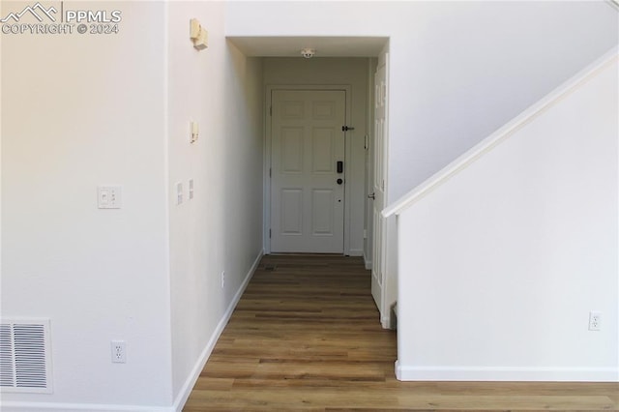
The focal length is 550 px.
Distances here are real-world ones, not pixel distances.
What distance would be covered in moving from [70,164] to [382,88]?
2.51 meters

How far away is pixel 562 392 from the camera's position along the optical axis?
119 inches

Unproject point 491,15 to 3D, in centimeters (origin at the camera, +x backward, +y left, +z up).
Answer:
(-384, -128, 134)

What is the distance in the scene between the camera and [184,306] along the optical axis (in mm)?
2883

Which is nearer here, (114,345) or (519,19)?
(114,345)

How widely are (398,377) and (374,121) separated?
2.73 metres

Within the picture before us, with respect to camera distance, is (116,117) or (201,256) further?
(201,256)

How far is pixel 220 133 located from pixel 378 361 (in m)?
1.85

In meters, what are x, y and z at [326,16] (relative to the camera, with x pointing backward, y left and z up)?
(-3.86, -0.12, 1.34)

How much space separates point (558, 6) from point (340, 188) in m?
3.34

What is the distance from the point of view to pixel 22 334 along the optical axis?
2.64 metres

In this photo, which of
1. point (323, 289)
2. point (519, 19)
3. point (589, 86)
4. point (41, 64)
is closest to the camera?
point (41, 64)

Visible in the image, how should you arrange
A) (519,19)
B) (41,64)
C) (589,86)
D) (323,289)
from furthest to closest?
1. (323,289)
2. (519,19)
3. (589,86)
4. (41,64)

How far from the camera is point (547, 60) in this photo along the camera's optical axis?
3.88 meters

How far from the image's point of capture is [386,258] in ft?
13.4

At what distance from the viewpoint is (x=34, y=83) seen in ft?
8.24

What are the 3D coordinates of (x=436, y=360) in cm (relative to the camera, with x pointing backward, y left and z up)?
(-316, -74, -89)

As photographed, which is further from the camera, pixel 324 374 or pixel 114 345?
pixel 324 374

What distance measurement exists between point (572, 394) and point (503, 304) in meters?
0.60

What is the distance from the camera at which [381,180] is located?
4324 mm

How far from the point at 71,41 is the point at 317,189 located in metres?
4.37

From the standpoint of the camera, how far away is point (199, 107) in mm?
3168

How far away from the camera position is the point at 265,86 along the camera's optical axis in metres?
6.45
